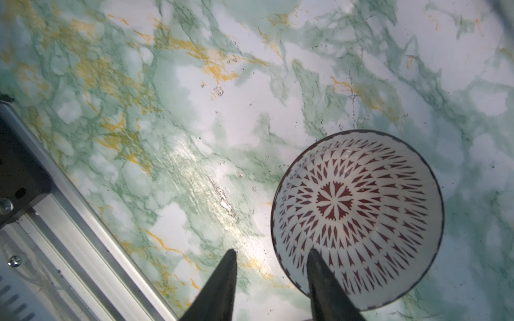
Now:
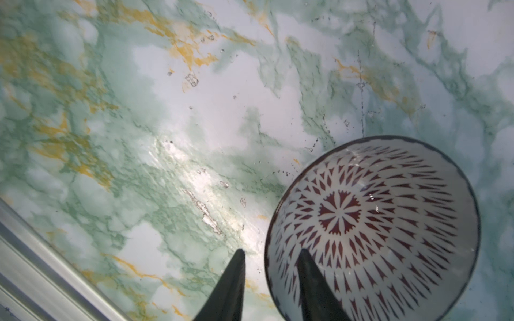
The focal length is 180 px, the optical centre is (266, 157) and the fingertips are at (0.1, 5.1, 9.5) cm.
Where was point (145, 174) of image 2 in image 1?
[178, 163]
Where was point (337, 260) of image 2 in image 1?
[332, 241]
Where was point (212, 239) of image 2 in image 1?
[227, 221]
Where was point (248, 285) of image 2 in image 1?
[255, 265]
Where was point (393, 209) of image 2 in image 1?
[380, 198]
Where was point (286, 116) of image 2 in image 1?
[290, 120]
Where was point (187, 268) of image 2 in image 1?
[205, 245]
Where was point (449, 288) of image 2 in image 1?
[423, 260]
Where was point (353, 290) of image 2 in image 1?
[345, 265]
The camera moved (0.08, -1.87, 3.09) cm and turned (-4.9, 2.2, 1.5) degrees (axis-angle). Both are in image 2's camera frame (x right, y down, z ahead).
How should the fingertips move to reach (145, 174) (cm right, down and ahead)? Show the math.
Match in image 1: (178, 163)
Lens distortion: small
Without the rotation = (178, 163) rotated by (4.9, -2.2, -1.5) degrees = (169, 150)
Disparity in x = 169 - 145 = 24 px
Pixels from centre = 169 - 266 = -97 px
Depth = (focal length * move right - pixels from centre * move ahead) / disparity = (180 * 0.08 - (-97) * 3.09) / 24 = (14.4 - (-299.73)) / 24 = 314.13 / 24 = 13.1 cm
Right of the camera = (x - centre x) * depth / focal length = (145 - 266) * 13.1 / 180 = -8.8 cm
Down from the camera = (y - centre y) * depth / focal length = (174 - 157) * 13.1 / 180 = 1.2 cm
From the fingertips = (right, down, depth) - fingertips = (-8.8, 1.2, 13.1) - (0.1, 5.1, 9.5) = (-8.9, -3.9, 3.6) cm
Between the fingers? no
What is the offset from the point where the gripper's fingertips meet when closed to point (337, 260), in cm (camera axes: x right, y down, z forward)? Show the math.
Match in image 1: (332, 241)
Lens distortion: small
Without the rotation = (332, 241) rotated by (4.9, -2.2, -1.5) degrees = (324, 220)
Disparity in y = 220 - 260 = -40 px
Pixels from centre = 220 - 157 = 63 px
Depth = (focal length * move down - pixels from centre * move ahead) / disparity = (180 * (-1.87) - 63 * 3.09) / (-40) = (-336.6 - 194.67) / (-40) = -531.27 / (-40) = 13.3 cm
Right of the camera: about 5.3 cm
Down from the camera: about 7.1 cm
From the fingertips = (right, down, depth) - fingertips = (5.3, 7.1, 13.3) - (0.1, 5.1, 9.5) = (5.2, 2.0, 3.8) cm
Between the fingers? no
